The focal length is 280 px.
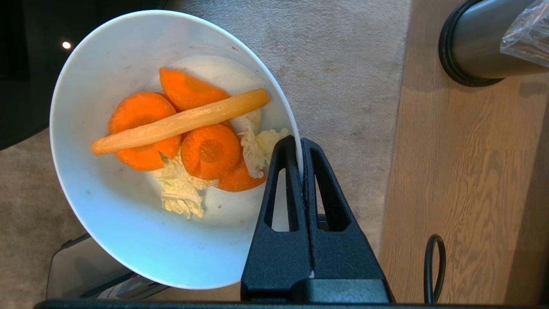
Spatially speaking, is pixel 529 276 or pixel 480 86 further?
pixel 529 276

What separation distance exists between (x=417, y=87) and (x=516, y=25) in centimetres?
30.7

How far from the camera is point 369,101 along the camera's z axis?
75.1 centimetres

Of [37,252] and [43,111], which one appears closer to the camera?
[43,111]

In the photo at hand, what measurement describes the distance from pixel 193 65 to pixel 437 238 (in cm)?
91.2

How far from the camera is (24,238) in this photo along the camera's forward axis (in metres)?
0.78

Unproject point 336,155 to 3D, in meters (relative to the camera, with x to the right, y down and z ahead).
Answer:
(0.172, -0.002, 0.773)

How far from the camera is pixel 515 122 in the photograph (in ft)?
2.56

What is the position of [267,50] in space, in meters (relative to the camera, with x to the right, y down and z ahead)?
(-0.021, -0.277, 0.717)

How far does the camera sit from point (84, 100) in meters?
0.13

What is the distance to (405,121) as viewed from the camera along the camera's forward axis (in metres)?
0.77

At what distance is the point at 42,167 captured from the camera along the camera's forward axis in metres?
0.75

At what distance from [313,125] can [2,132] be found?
611mm

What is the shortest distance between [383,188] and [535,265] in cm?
57.3

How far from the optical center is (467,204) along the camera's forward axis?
2.687 ft

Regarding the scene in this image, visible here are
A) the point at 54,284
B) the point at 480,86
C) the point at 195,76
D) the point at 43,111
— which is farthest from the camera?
the point at 480,86

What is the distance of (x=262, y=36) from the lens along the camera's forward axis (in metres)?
0.71
